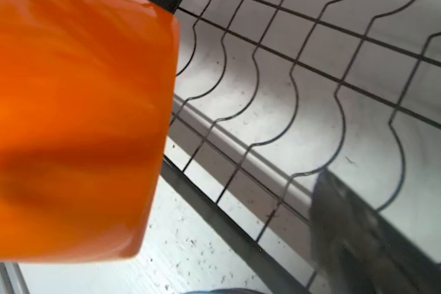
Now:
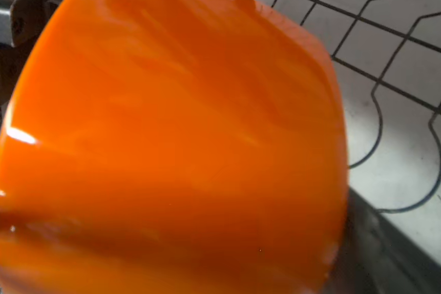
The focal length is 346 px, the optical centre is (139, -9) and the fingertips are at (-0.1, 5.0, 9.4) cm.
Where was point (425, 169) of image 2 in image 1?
[334, 135]
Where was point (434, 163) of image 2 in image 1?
[339, 128]
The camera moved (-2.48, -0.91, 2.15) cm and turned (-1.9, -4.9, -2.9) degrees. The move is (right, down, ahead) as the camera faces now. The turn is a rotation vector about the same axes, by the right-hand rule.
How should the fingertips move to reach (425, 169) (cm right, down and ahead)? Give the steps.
Match in image 1: (334, 135)
Lens distortion: small
Without the rotation = (334, 135) rotated by (1.9, 4.9, 2.9) degrees = (364, 140)
Shift in x = 364 − 425 = -61 px
Pixels from centre = 364 − 139 = 225 px
Depth = (focal length × move right − pixels from centre × move ahead) ÷ shift = (346 × (-2.48) − 225 × 2.15) ÷ (-61) = (-858.08 − 483.75) ÷ (-61) = -1341.83 ÷ (-61) = 22.0 cm
Right of the camera ≈ 18.2 cm
Down from the camera ≈ 10.7 cm
From the fingertips = (right, down, depth) − fingertips = (18.2, 10.7, 22.0) − (-0.1, 5.0, 9.4) = (18.3, 5.7, 12.6) cm
Would closing now pinch that exact spot? no
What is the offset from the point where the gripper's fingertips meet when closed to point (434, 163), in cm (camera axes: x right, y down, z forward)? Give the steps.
Match in image 1: (339, 128)
Lens distortion: small
Without the rotation = (339, 128) rotated by (1.9, 4.9, 2.9) degrees = (370, 133)
Shift in x = 370 − 434 = -64 px
Pixels from centre = 370 − 139 = 231 px
Depth = (focal length × move right − pixels from centre × move ahead) ÷ shift = (346 × (-2.48) − 231 × 2.15) ÷ (-64) = (-858.08 − 496.65) ÷ (-64) = -1354.73 ÷ (-64) = 21.2 cm
Right of the camera ≈ 18.1 cm
Down from the camera ≈ 9.9 cm
From the fingertips = (right, down, depth) − fingertips = (18.1, 9.9, 21.2) − (-0.1, 5.0, 9.4) = (18.2, 4.9, 11.8) cm
Would closing now pinch that exact spot? no
